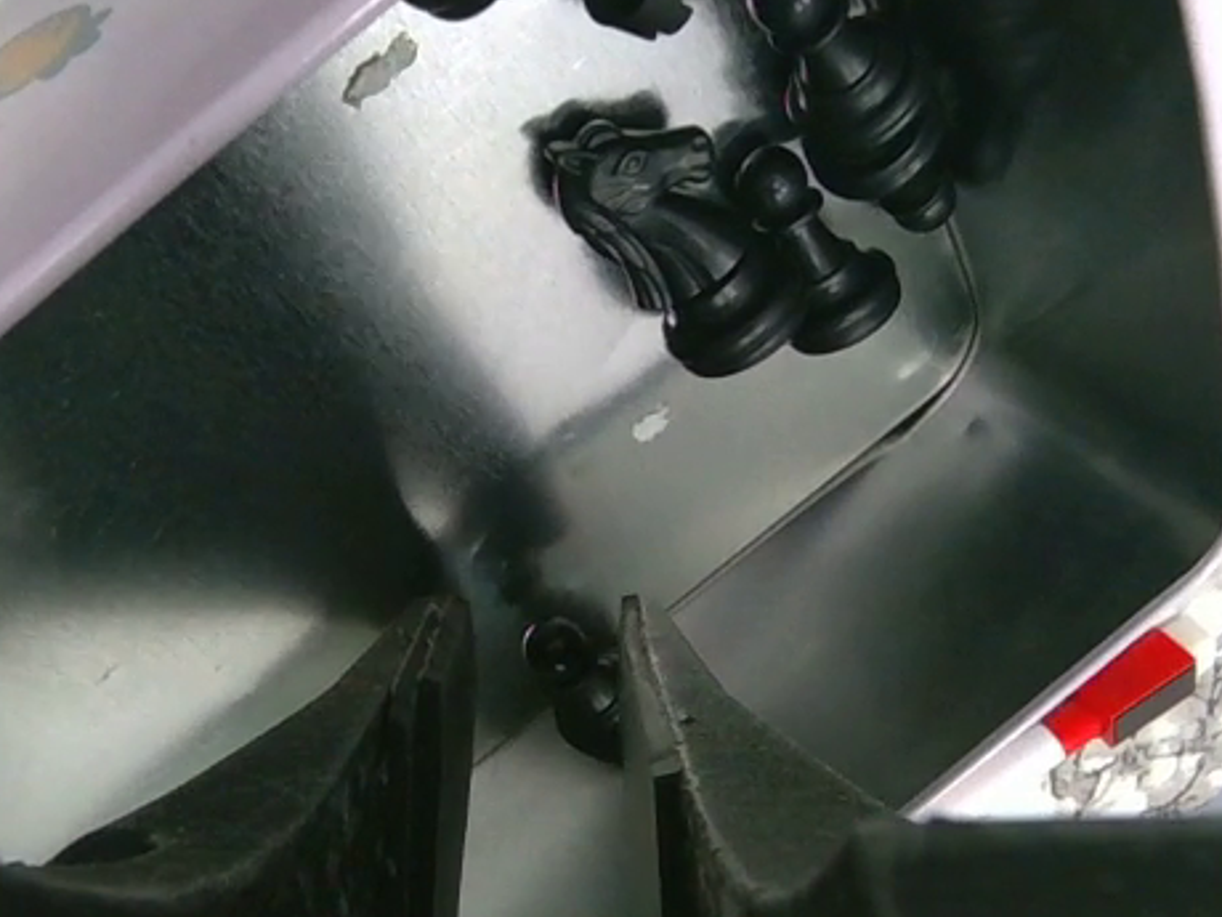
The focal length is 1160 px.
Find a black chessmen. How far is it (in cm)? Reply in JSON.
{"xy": [870, 110], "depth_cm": 11.9}
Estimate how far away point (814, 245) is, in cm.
13.1
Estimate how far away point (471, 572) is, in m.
0.151
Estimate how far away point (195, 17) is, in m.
0.068
